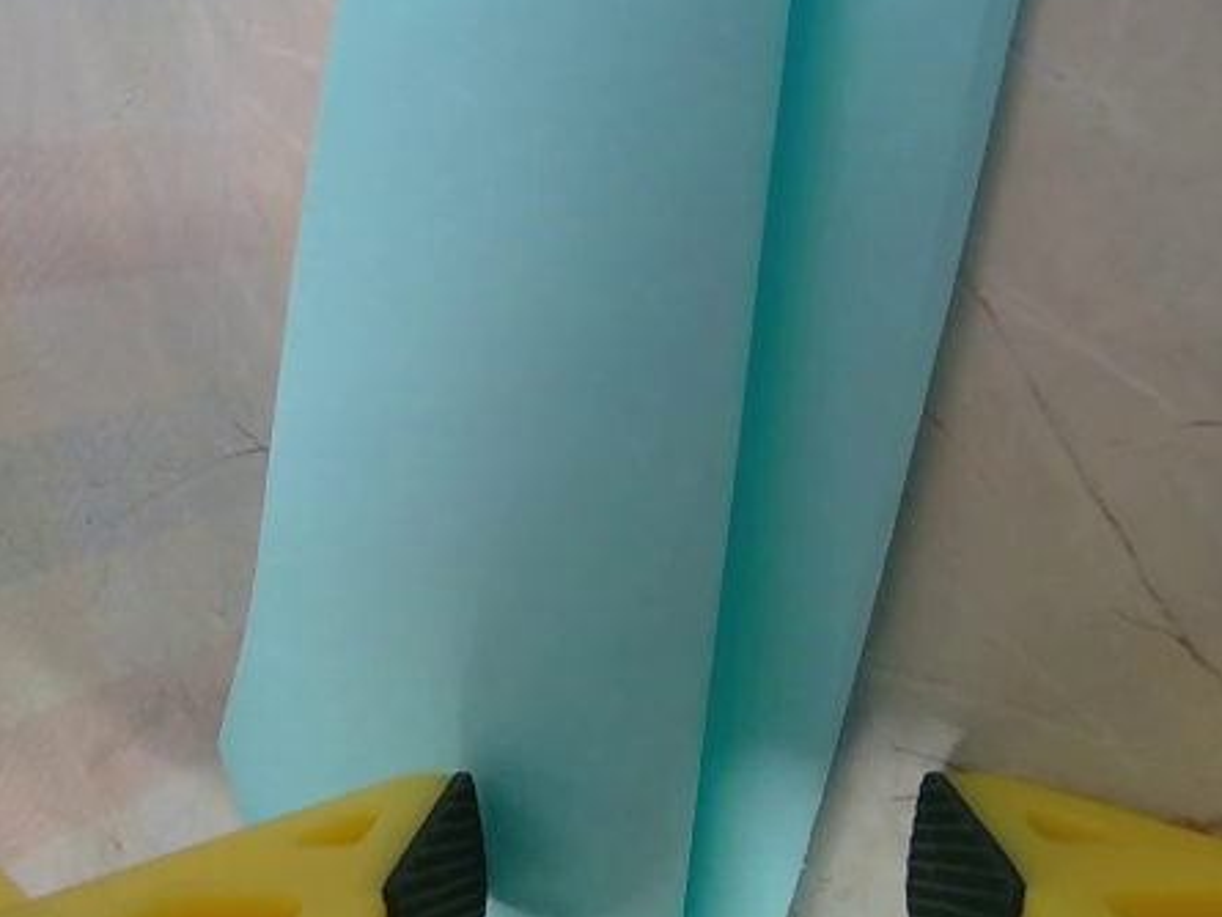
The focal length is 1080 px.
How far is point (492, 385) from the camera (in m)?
0.081
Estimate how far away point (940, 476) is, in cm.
8.4
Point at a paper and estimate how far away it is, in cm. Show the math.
Position in the image: (506, 443)
Edges: (290, 316), (906, 442)
Size in the image = √((906 − 290)² + (442 − 316)²) = 629 px
True size ≈ 5.0 cm
Depth = focal length × true size ÷ size in the image = 1080 × 5.0 ÷ 629 = 8.6 cm
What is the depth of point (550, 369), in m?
0.080
